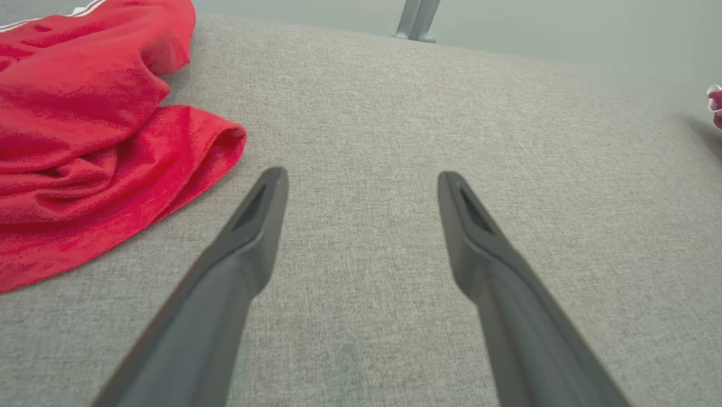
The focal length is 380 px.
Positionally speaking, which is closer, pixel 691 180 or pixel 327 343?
pixel 327 343

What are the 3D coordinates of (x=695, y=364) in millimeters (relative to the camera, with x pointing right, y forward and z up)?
(177, 205, -85)

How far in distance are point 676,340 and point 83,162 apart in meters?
0.31

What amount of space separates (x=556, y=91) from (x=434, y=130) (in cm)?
17.3

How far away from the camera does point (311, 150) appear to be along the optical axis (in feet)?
0.74

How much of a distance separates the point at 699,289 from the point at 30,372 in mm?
344

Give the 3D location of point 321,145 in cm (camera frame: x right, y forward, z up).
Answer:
(-2.5, 23.2, 3.6)

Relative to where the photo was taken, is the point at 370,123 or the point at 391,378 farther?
the point at 370,123

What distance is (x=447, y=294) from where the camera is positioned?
190 millimetres

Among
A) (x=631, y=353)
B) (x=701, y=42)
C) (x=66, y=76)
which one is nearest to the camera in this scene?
(x=66, y=76)

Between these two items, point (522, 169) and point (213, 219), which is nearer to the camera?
point (213, 219)

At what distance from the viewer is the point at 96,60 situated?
0.494 feet

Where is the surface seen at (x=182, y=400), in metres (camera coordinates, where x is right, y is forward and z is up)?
(-0.028, 0.061, -0.031)

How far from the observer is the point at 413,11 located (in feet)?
2.19

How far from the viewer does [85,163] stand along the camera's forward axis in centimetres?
15.0

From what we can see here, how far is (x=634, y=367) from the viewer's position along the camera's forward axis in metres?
0.19

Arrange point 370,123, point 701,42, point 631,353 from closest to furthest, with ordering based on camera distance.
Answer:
point 631,353
point 370,123
point 701,42

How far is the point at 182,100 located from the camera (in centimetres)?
22.4

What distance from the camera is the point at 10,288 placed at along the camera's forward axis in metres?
0.14

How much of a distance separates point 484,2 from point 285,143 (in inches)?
25.13

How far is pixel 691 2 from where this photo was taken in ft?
2.48

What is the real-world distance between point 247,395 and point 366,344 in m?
0.05

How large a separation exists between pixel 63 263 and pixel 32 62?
3.27 inches
